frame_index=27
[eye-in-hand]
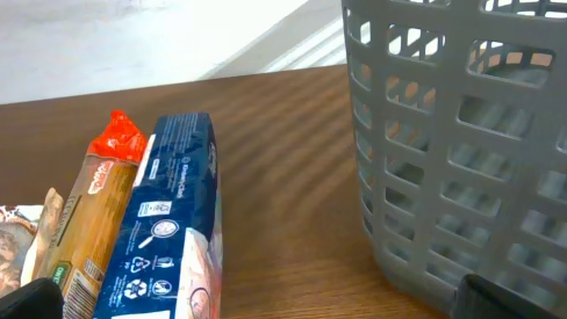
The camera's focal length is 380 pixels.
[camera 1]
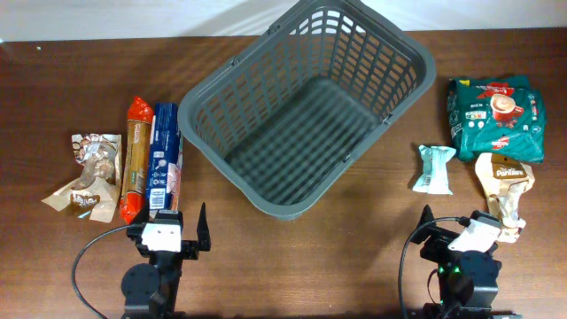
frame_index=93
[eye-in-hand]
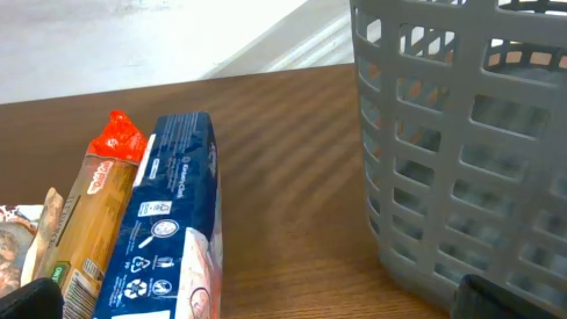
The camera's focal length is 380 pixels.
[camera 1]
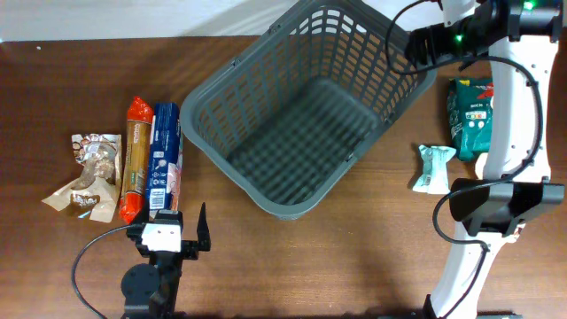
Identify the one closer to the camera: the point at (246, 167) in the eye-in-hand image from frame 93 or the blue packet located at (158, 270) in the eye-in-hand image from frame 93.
blue packet located at (158, 270) in the eye-in-hand image from frame 93
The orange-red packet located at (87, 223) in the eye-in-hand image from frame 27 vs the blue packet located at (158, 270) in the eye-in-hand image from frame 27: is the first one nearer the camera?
No.
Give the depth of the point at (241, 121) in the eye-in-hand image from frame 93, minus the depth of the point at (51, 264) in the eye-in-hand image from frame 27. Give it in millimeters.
261
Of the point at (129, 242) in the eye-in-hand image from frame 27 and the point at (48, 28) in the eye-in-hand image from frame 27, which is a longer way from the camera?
point at (48, 28) in the eye-in-hand image from frame 27
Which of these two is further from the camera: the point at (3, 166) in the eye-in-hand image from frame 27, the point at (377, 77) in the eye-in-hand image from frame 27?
point at (3, 166) in the eye-in-hand image from frame 27
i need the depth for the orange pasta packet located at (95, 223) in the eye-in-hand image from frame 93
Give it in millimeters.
269
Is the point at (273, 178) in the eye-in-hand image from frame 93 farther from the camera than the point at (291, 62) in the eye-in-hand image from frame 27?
No.
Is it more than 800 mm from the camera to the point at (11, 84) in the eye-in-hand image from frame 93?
No.
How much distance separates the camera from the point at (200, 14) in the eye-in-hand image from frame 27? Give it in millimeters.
551
